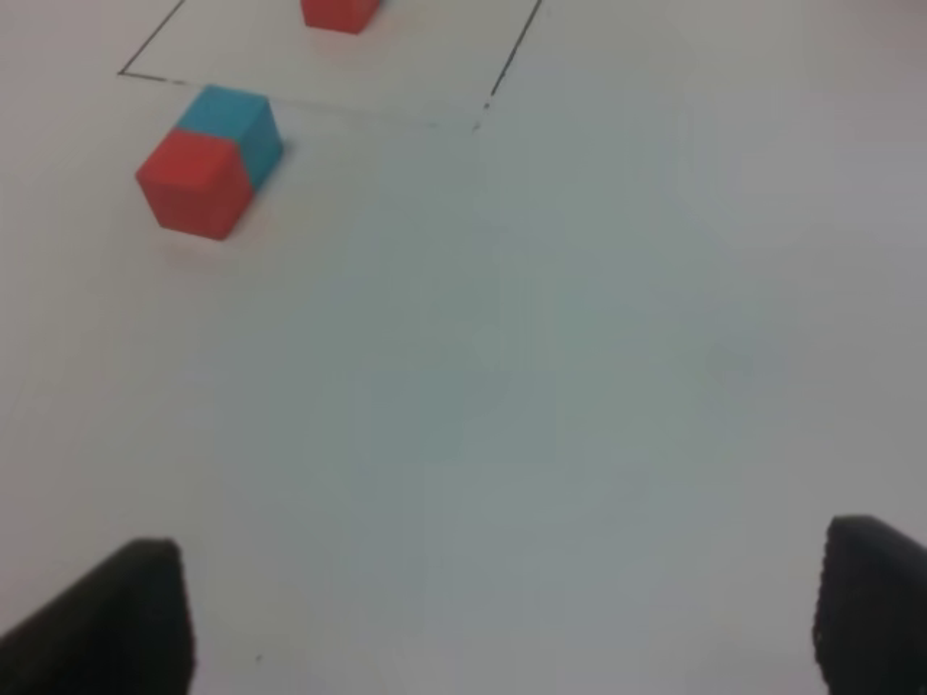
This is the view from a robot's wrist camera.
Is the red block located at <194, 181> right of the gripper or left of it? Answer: left
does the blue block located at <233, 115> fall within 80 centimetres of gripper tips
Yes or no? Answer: yes
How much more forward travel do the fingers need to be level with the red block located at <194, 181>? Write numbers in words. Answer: thirty-eight centimetres
